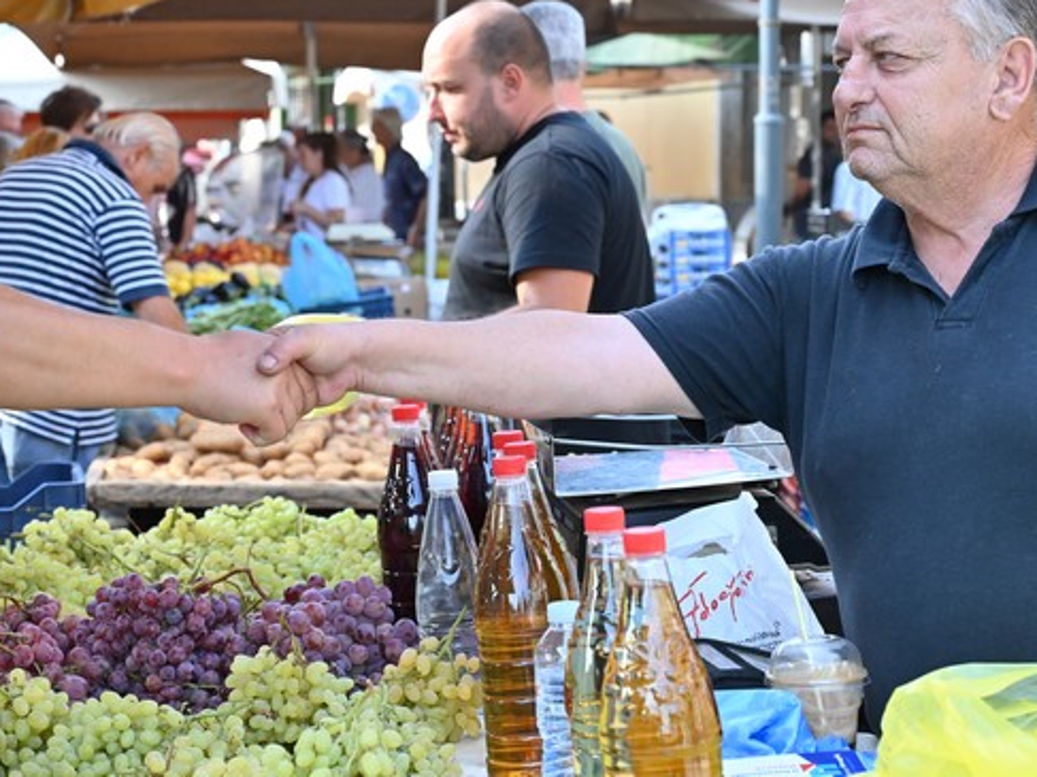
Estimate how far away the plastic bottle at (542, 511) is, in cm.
240.4
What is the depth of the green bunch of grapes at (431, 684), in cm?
224.8
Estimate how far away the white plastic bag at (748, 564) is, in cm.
259.4
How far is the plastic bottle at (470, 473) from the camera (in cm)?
316.0
